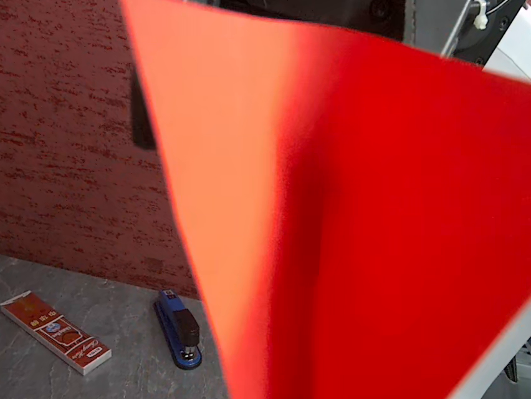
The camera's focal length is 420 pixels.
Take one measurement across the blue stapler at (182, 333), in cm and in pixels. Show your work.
Real span ~ 14.1 cm
Edges: (167, 290), (195, 368)
Span in pixels = sqrt((195 - 167)**2 + (368 - 290)**2) = 83 px
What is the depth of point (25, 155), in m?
0.709
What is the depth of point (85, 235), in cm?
77.2
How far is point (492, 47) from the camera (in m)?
0.239
